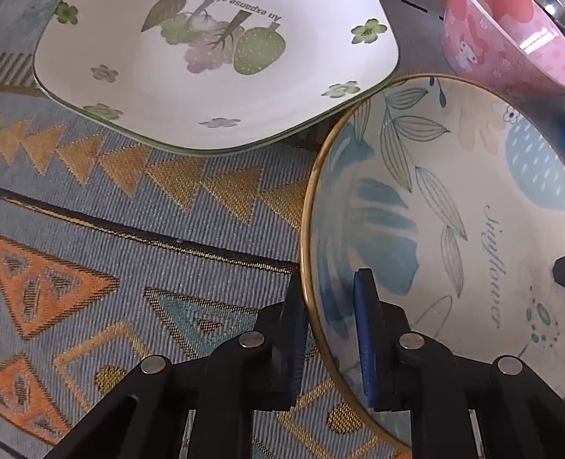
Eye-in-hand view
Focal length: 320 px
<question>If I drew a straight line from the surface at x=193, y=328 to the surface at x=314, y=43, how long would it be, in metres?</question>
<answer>~0.158m</answer>
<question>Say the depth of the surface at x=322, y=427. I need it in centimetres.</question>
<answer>~12.2cm</answer>
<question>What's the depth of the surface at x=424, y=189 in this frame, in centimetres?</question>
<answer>~15.3cm</answer>
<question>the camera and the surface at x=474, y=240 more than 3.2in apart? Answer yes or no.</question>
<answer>yes</answer>
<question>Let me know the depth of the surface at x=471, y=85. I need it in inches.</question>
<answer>~5.8in</answer>
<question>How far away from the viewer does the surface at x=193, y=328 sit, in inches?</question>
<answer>~4.9in</answer>
